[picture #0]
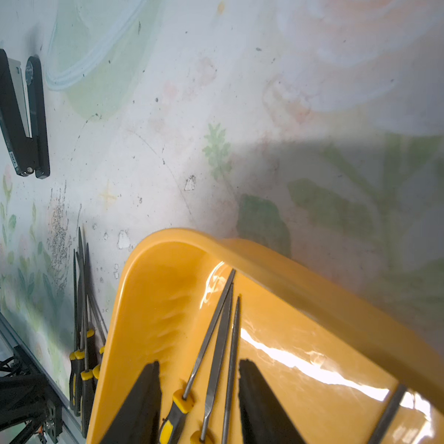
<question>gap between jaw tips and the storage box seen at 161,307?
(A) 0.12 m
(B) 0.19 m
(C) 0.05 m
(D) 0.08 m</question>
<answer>(D)</answer>
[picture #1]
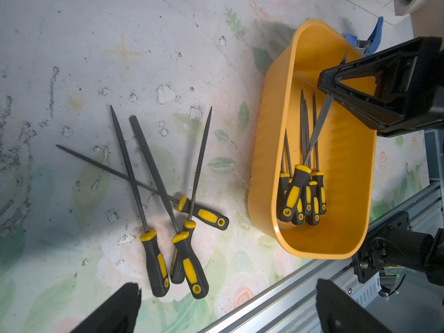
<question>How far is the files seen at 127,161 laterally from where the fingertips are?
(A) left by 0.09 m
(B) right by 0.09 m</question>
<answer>(A)</answer>
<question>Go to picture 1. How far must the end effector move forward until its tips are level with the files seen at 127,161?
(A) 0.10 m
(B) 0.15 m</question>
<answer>(A)</answer>
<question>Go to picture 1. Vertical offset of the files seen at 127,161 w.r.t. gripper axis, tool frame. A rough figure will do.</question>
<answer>Up by 0.02 m.</answer>
